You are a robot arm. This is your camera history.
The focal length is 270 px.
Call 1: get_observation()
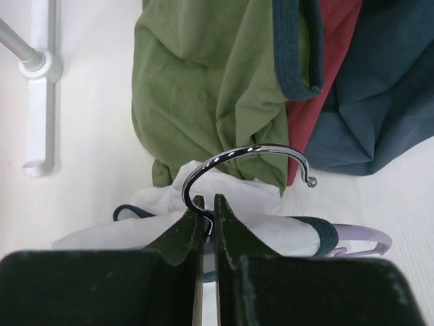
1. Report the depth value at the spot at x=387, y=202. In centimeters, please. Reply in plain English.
Seen from the camera, the spot at x=387, y=202 lies at a depth of 34.6 cm.
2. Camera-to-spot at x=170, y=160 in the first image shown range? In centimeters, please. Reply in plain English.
The spot at x=170, y=160 in the first image shown has a depth from the camera of 35.4 cm.
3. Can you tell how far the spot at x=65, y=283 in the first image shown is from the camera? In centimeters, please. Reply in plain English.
The estimated depth of the spot at x=65, y=283 in the first image shown from the camera is 3.2 cm.
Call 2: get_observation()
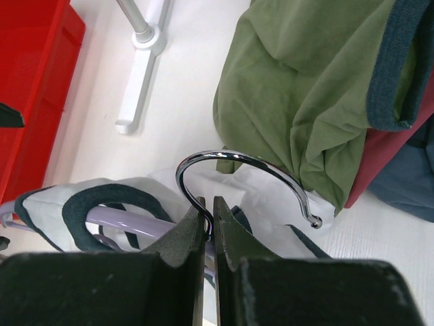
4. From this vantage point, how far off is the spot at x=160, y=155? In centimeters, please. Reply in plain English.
From the viewpoint of this photo, the spot at x=160, y=155 is 43.5 cm away.
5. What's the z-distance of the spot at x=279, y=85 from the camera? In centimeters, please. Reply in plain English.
Seen from the camera, the spot at x=279, y=85 lies at a depth of 35.7 cm.
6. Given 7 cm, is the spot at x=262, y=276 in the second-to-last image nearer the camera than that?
Yes.
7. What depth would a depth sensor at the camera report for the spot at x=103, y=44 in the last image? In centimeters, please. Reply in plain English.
The spot at x=103, y=44 in the last image has a depth from the camera of 53.1 cm.
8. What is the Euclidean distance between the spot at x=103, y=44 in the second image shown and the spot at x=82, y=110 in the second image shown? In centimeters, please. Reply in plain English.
The Euclidean distance from the spot at x=103, y=44 in the second image shown to the spot at x=82, y=110 in the second image shown measures 14.7 cm.
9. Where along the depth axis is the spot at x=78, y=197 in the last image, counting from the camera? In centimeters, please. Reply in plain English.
The distance from the camera to the spot at x=78, y=197 in the last image comes out to 16.3 cm.
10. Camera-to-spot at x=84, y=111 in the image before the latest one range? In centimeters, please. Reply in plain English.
The distance from the camera to the spot at x=84, y=111 in the image before the latest one comes out to 42.1 cm.
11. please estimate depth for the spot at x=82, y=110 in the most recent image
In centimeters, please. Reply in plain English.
From the look of it, the spot at x=82, y=110 in the most recent image is 49.6 cm from the camera.
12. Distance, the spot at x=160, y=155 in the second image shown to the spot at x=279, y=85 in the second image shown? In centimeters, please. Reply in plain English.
The estimated distance from the spot at x=279, y=85 in the second image shown to the spot at x=160, y=155 in the second image shown is 21.4 cm.
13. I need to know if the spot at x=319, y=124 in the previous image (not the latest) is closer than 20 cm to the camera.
No.
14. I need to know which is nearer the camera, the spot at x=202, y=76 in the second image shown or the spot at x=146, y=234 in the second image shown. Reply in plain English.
In the comparison between the spot at x=202, y=76 in the second image shown and the spot at x=146, y=234 in the second image shown, the closer to the camera is the spot at x=146, y=234 in the second image shown.
